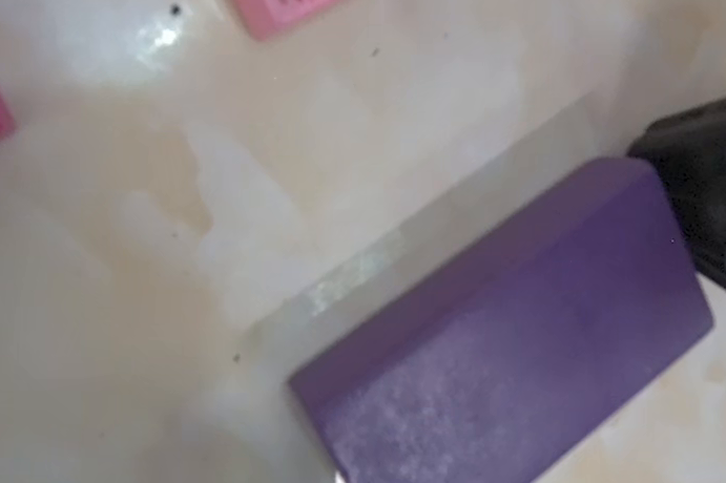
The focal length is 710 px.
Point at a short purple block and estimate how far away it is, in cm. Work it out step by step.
Pixel: (450, 400)
Edges: (348, 480), (681, 237)
Size in pixels = sqrt((681 - 348)^2 + (480 - 237)^2) = 412 px
Physical size: about 5.9 cm
Depth = focal length * physical size / size in pixels = 710 * 5.9 / 412 = 10.2 cm
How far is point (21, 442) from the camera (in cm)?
9.2
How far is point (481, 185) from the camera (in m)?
0.112
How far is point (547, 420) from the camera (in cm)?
10.0
